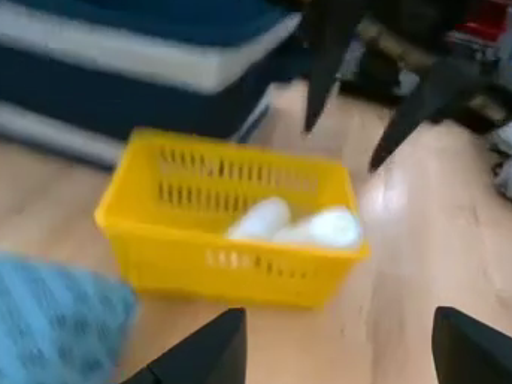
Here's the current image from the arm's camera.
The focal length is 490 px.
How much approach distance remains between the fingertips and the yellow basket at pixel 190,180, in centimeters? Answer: 25.6
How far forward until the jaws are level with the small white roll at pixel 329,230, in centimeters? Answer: 17.6
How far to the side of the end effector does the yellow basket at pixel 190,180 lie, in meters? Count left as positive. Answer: +0.086
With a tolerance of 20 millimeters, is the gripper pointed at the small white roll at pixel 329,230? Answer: No
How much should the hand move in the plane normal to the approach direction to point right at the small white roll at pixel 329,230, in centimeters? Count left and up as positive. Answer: -1.1, -3.2
